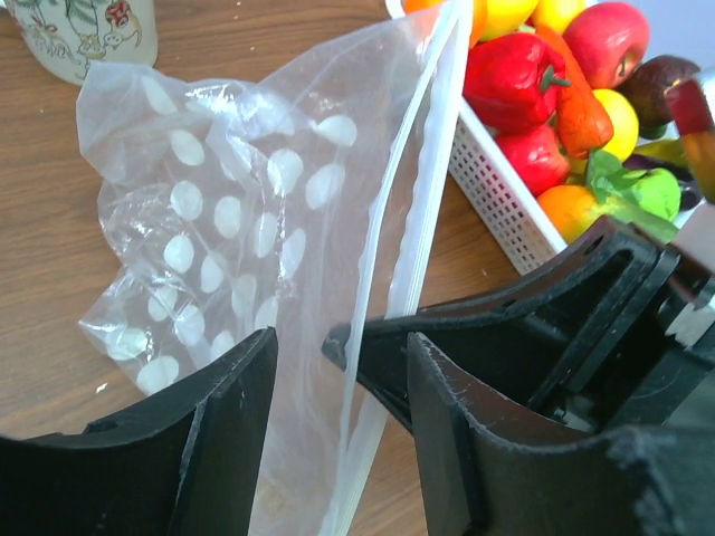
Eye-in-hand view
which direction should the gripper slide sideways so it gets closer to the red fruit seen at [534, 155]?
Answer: Right
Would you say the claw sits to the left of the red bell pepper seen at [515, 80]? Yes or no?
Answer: Yes
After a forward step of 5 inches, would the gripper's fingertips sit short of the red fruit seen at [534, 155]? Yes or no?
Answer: Yes
